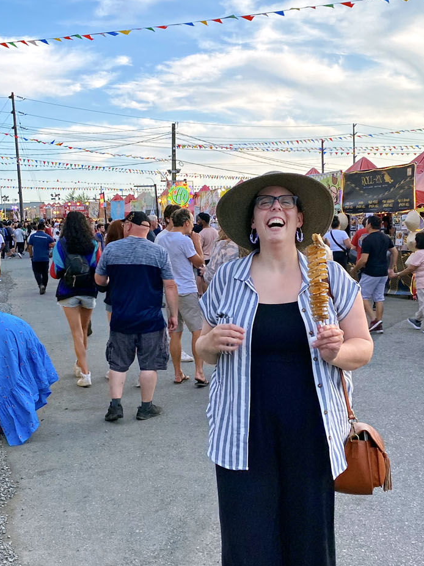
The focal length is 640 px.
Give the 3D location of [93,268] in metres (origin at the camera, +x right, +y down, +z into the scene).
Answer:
(-1.25, -0.14, 7.00)

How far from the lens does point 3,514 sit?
13.2ft

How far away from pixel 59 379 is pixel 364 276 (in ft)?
15.8

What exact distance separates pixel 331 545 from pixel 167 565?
129cm

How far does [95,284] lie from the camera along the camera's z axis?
687 cm

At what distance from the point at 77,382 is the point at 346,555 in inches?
184

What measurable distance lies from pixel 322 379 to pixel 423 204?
14.7 m

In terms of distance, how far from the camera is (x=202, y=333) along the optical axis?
7.89 feet

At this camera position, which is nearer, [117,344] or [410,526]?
[410,526]

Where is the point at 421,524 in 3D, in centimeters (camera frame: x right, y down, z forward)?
(121, 140, 358)

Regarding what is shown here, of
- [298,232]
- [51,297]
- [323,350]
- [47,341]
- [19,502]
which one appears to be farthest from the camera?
[51,297]

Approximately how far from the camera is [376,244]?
960cm

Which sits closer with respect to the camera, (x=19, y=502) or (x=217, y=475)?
(x=217, y=475)

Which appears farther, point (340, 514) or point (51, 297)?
point (51, 297)

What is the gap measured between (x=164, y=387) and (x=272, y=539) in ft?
16.0

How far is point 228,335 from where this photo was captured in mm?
2151

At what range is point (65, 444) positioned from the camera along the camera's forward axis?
5334mm

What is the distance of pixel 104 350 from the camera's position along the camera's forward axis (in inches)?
368

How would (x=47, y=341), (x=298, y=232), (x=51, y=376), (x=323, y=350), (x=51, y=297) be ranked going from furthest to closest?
(x=51, y=297)
(x=47, y=341)
(x=51, y=376)
(x=298, y=232)
(x=323, y=350)

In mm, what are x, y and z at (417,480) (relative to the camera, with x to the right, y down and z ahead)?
(1396, 1342, 4216)

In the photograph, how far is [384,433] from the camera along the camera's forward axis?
5210 millimetres

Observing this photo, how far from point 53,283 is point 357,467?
18792mm

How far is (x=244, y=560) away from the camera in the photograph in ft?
7.48
